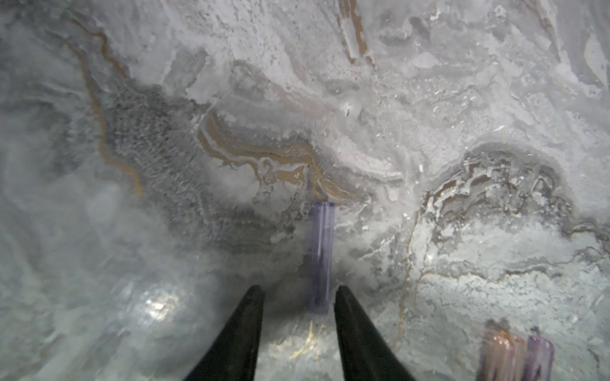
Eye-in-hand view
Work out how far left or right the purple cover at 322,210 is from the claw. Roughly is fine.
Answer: Something like 1 centimetre to the right.
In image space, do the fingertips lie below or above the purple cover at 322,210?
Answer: In the photo, the fingertips are below the purple cover at 322,210.
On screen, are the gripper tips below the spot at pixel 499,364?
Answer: No.
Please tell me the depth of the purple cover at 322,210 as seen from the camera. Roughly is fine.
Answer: 10 centimetres from the camera.
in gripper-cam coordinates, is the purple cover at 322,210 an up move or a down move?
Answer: Shift up, then it points at the purple cover at 322,210.
